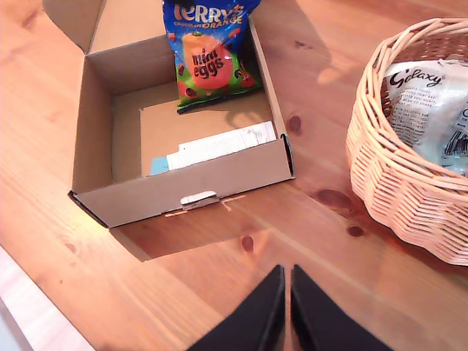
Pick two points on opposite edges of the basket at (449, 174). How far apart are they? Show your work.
Real size: about 19.8 cm
Edges: (449, 18), (449, 262)
Size in the image = 262 - 18 = 244 px
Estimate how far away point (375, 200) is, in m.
0.31
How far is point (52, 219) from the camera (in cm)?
41.4
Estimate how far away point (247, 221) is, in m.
0.38
